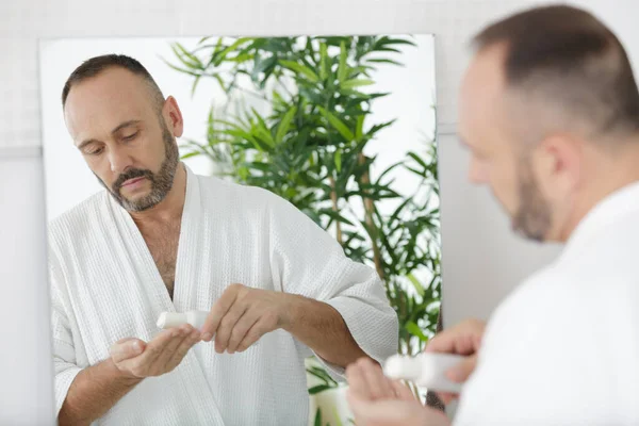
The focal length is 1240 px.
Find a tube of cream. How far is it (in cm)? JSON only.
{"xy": [425, 370], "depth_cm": 174.8}
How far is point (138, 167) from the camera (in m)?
2.222
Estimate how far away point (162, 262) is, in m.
2.224
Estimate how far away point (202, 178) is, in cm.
225.0
